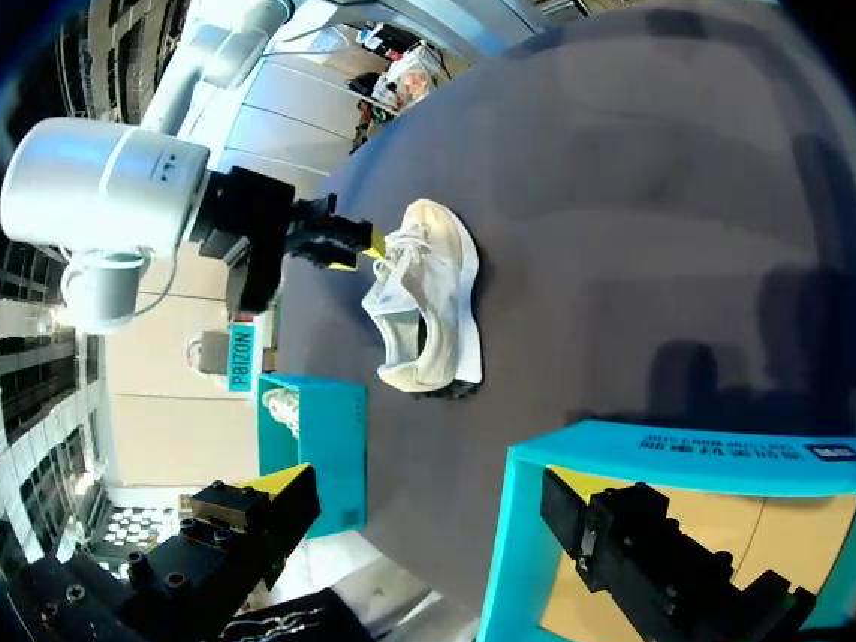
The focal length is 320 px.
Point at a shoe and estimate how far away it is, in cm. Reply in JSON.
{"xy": [418, 300], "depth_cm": 35.1}
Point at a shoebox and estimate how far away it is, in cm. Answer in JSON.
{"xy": [331, 445], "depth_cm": 54.0}
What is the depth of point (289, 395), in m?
0.659
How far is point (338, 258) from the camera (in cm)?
31.3
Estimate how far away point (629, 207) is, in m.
0.261
